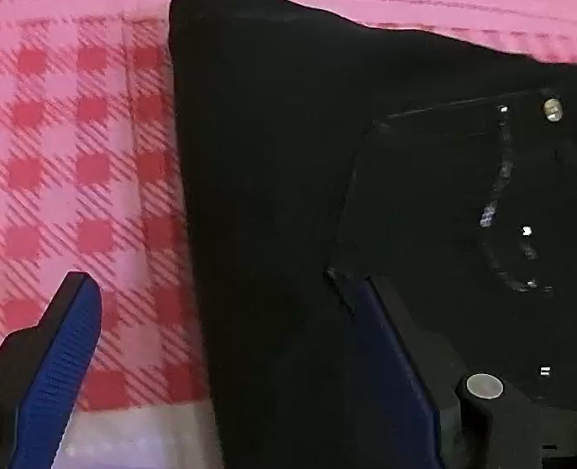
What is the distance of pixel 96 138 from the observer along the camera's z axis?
0.610 ft

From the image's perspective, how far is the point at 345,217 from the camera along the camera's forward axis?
0.614 ft

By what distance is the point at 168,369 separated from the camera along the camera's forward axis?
0.17 metres

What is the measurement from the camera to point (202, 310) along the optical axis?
163 mm

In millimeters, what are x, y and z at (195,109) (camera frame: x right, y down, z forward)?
(-34, -46, 184)

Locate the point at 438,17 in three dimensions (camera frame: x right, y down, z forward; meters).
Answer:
(0.092, -0.124, 0.276)

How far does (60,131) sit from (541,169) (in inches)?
8.59

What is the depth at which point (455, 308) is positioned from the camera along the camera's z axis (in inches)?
7.66

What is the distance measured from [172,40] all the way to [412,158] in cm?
11.0

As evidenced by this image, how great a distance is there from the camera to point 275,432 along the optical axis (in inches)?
6.09

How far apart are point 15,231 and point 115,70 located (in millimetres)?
81

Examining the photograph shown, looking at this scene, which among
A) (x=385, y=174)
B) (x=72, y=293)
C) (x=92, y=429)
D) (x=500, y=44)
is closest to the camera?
(x=72, y=293)

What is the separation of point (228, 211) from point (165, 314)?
0.04 m

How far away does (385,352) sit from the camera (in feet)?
0.34

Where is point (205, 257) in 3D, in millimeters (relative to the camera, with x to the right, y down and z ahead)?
(-27, 8, 168)

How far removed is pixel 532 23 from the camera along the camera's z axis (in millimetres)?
309

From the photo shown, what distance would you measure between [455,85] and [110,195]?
6.31 inches

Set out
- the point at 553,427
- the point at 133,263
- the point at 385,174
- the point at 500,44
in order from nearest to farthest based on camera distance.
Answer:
the point at 553,427, the point at 133,263, the point at 385,174, the point at 500,44

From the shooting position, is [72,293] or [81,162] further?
[81,162]

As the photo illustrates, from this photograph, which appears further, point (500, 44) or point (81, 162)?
point (500, 44)

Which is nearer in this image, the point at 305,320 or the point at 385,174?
the point at 305,320

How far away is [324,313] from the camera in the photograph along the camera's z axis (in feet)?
0.56

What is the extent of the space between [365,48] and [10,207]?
6.34 inches
